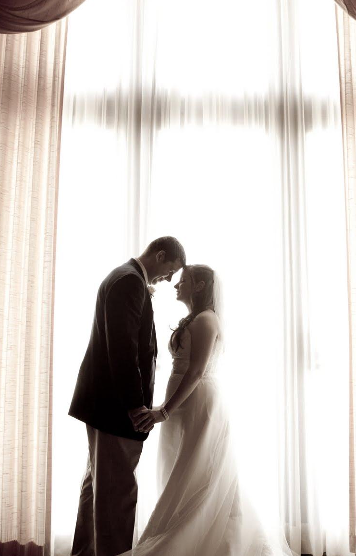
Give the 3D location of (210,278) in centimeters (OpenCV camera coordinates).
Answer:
(15, 0, 244)

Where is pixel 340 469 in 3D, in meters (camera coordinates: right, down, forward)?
(0.87, 1.03, 2.76)

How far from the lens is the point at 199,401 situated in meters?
2.30

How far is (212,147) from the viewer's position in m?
2.96

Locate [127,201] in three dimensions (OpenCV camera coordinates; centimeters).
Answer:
(-28, -41, 287)

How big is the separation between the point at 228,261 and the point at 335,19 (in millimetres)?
1567

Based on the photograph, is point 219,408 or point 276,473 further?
point 276,473

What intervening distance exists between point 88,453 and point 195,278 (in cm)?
107

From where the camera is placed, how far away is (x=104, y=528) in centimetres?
222

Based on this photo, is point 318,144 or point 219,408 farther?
point 318,144

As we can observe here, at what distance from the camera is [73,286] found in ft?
9.36

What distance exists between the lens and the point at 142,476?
2.69m

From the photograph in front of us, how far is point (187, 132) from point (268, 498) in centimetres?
201

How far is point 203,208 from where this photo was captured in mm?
2874

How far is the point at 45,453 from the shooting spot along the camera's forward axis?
2.68 m

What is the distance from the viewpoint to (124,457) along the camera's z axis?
228 centimetres

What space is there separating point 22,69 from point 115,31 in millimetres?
570

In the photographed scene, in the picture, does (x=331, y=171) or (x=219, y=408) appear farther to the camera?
(x=331, y=171)

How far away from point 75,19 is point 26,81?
0.50 metres

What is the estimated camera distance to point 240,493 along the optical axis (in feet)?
7.26

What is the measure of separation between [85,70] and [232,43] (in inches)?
33.9
